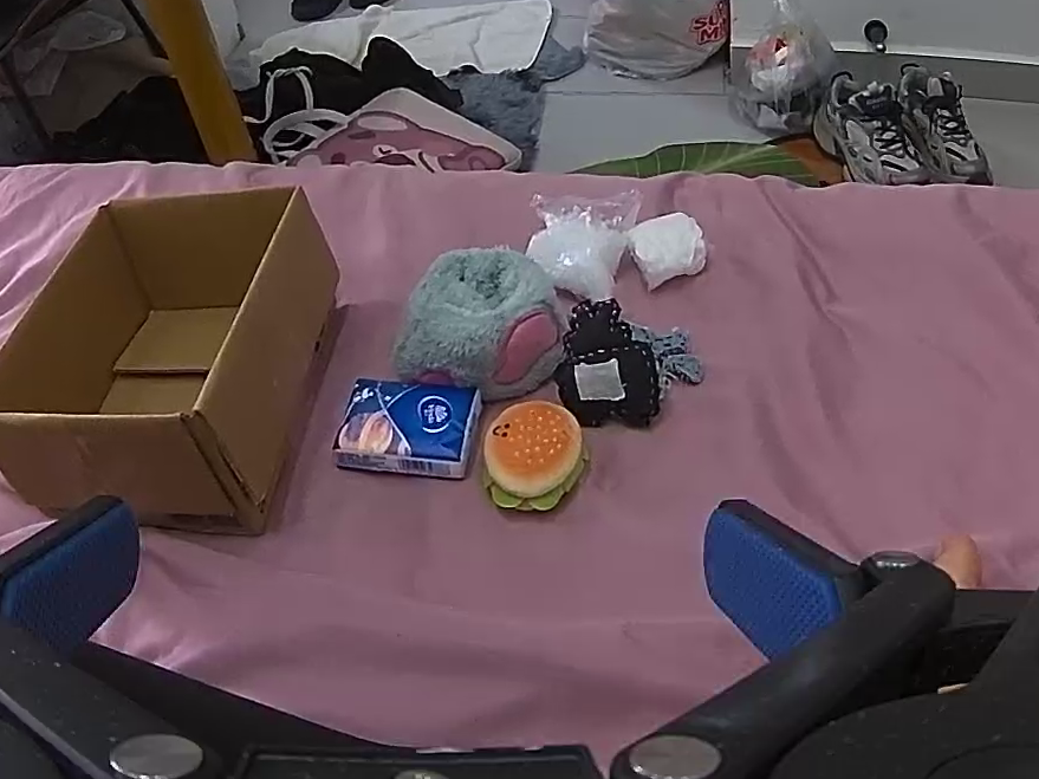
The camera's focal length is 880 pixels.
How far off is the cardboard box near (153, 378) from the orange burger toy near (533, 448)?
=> Roughly 26.1 cm.
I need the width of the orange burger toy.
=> Roughly 5.0 cm.
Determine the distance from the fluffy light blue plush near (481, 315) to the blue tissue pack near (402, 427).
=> Roughly 7.1 cm.
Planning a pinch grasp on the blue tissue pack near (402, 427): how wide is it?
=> Roughly 7.0 cm.
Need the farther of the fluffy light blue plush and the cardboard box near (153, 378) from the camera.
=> The cardboard box.
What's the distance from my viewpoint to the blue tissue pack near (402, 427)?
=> Roughly 45.0 cm.
